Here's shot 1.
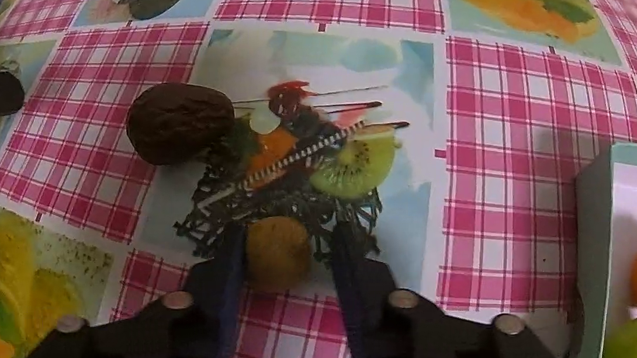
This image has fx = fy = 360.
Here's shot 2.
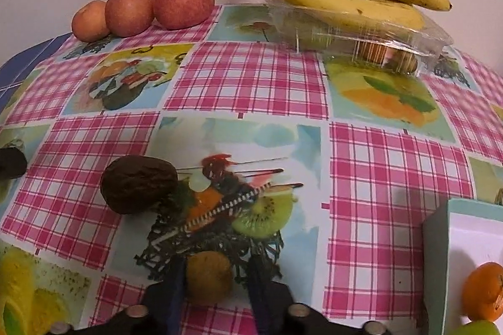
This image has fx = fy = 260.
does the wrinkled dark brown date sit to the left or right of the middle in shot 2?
left
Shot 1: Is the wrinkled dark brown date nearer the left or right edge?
left
